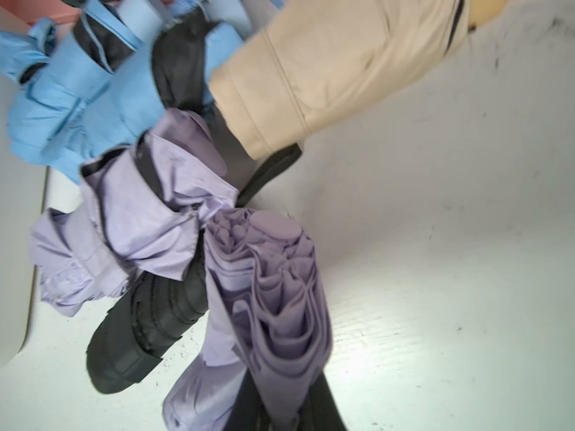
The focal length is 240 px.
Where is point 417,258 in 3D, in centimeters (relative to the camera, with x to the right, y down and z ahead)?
(8.6, 2.7, 16.5)

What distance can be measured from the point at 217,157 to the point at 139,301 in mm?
109

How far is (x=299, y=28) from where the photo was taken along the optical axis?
125 millimetres

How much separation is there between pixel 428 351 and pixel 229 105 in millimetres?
193

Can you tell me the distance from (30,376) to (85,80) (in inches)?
12.09

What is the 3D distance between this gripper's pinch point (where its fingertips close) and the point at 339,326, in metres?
0.094

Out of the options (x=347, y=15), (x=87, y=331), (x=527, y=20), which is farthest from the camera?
(x=87, y=331)

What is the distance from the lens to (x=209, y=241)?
3.43 inches

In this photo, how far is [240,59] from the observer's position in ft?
0.441

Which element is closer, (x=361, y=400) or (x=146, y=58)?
(x=146, y=58)

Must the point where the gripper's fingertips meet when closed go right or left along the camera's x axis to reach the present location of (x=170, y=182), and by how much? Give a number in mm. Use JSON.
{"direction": "left", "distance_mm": 67}

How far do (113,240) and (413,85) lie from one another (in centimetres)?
22.6

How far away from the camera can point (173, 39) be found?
0.474 feet

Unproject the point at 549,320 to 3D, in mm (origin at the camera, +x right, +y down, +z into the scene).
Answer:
(154, 58, 147)

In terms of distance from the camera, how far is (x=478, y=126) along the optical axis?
0.156m

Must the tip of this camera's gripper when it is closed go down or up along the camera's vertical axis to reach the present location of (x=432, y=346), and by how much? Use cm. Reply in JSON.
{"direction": "down", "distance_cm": 3.0}

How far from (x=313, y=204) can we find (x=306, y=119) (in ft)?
0.193

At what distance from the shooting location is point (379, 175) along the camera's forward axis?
6.72 inches

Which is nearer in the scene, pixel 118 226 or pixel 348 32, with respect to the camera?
pixel 348 32

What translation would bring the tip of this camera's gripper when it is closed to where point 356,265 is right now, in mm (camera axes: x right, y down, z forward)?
(51, -17, 79)

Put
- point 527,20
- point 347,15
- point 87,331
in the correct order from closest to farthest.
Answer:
point 347,15 < point 527,20 < point 87,331

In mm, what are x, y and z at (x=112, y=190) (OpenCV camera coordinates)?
(-114, -15, 153)

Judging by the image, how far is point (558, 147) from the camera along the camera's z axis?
14.6cm

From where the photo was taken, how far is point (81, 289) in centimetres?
18.1

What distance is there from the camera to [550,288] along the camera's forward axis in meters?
0.147

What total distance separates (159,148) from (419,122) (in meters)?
0.165

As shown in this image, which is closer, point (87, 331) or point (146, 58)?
point (146, 58)
